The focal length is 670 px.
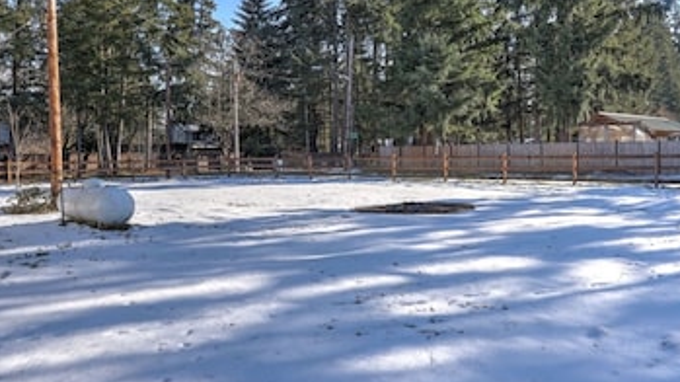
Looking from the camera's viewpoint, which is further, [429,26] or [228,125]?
[228,125]

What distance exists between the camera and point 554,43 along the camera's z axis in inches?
1090

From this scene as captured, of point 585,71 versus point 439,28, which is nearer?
point 585,71

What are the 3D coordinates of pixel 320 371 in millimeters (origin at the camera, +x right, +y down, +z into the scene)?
(-108, 1125, 4285)

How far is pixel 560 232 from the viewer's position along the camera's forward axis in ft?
31.2

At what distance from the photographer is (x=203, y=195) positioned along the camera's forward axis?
63.5 ft

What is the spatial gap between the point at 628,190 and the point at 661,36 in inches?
1951

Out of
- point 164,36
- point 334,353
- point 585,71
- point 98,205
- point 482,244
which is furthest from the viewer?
point 164,36

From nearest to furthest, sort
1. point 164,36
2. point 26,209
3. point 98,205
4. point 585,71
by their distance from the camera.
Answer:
point 98,205
point 26,209
point 585,71
point 164,36

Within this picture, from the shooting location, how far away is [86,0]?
37.5 metres

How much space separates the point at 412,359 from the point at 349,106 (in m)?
34.1

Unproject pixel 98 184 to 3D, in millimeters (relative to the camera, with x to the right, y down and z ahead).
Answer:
(-4126, -139, 12119)

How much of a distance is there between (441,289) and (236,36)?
42.8 meters

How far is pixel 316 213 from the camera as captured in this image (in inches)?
517

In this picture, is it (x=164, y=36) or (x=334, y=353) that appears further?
(x=164, y=36)

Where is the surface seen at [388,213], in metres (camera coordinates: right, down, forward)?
(0.97, 0.43, 12.93)

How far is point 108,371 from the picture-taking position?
175 inches

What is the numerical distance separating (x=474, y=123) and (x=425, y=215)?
92.0 ft

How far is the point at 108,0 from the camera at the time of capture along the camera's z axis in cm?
3741

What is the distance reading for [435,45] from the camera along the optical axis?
30.6m

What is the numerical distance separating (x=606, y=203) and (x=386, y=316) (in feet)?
33.1

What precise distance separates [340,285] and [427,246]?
2410mm

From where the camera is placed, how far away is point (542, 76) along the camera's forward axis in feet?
93.0
